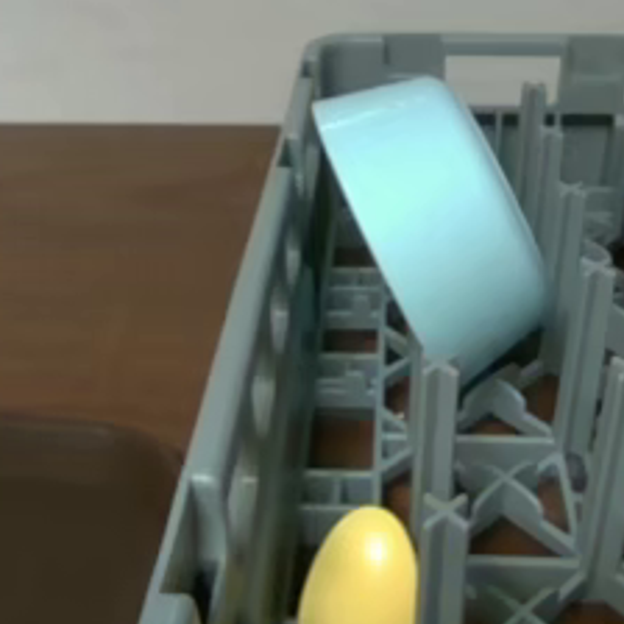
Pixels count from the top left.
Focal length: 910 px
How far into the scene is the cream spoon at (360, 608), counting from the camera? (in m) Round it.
0.23 m, roughly.

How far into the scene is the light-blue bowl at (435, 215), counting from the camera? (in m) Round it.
0.29 m, roughly.

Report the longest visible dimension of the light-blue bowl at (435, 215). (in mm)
It's 102 mm long.

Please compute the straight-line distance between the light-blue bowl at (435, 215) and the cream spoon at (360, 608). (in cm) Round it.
roughly 12 cm

